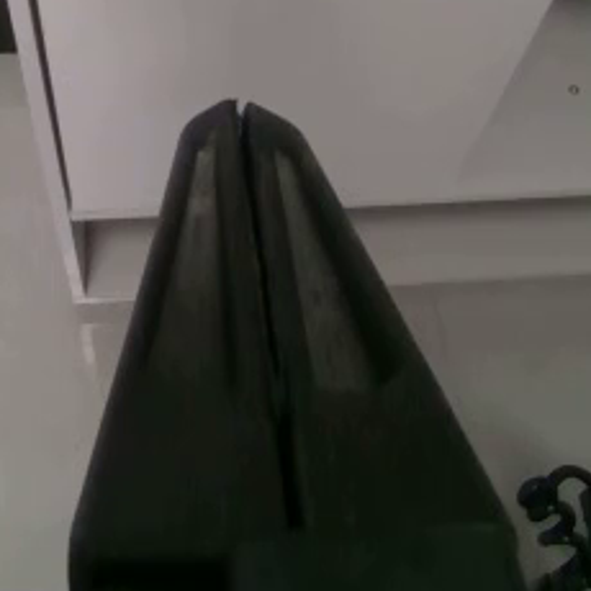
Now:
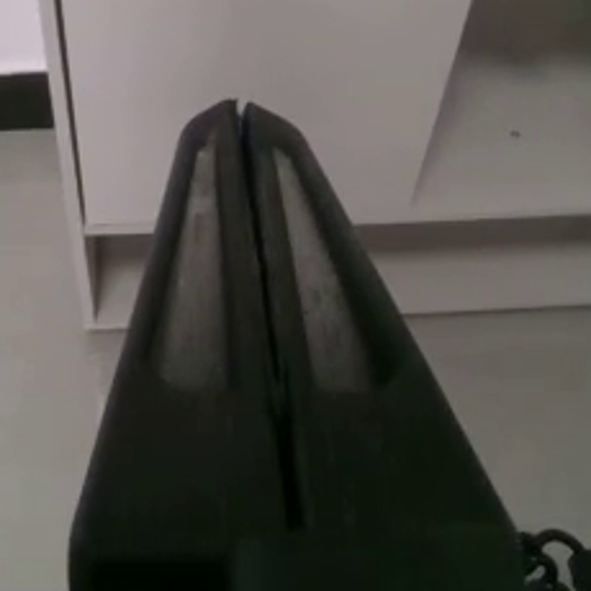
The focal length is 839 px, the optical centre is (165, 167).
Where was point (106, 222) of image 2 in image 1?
[94, 208]
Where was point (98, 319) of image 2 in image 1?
[89, 293]
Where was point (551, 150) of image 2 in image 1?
out of view
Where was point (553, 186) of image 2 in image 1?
out of view
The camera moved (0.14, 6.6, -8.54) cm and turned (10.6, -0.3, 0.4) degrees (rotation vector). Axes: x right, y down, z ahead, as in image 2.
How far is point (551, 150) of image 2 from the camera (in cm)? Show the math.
Same point in image 1: out of view, so can't triangulate
Depth ≈ 54.7 cm
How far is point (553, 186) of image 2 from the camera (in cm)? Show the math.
Same point in image 1: out of view, so can't triangulate
Depth ≈ 53.0 cm
